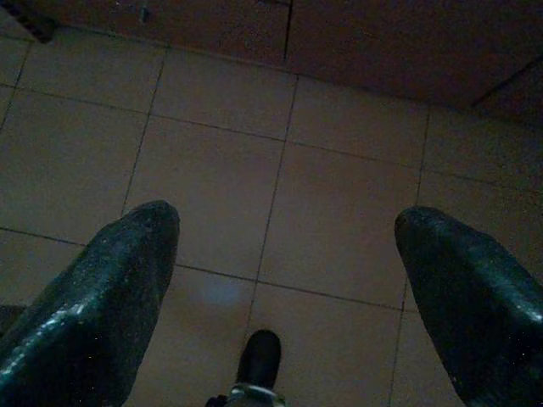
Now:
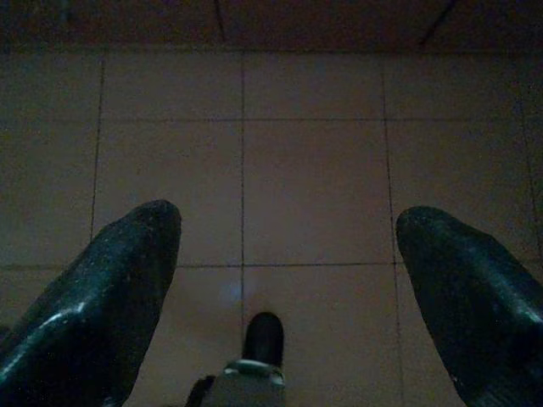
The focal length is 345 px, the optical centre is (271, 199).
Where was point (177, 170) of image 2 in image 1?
[213, 175]
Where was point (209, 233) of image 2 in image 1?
[230, 242]
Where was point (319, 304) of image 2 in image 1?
[321, 334]
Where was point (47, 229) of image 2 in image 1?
[80, 205]
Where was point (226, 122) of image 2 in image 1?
[269, 139]
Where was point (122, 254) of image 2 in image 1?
on the gripper
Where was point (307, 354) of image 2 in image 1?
[300, 380]
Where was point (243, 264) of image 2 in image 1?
[257, 280]
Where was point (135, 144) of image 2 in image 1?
[178, 142]
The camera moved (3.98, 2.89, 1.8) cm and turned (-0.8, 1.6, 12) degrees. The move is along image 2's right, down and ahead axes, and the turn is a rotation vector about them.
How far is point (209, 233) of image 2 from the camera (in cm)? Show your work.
Match in image 1: (230, 242)
Lens distortion: small
Corrected for the turn = (230, 242) rotated by (0.8, -1.6, -12) degrees = (230, 246)
Parallax in x = 230 - 209 = 21 px
Pixels from centre = 230 - 271 = -41 px
Depth = (focal length · move right - pixels from centre · move ahead) / parallax = (345 · 3.98 - (-41) · 1.8) / 21 = (1373.1 - (-73.8)) / 21 = 1446.9 / 21 = 68.9 cm
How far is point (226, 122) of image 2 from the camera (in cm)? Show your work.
Match in image 1: (269, 139)
Lens distortion: small
Corrected for the turn = (269, 139) rotated by (0.8, -1.6, -12) degrees = (246, 137)
Parallax in x = 246 - 226 = 20 px
Pixels from centre = 246 - 271 = -25 px
Depth = (focal length · move right - pixels from centre · move ahead) / parallax = (345 · 3.98 - (-25) · 1.8) / 20 = (1373.1 - (-45)) / 20 = 1418.1 / 20 = 70.9 cm
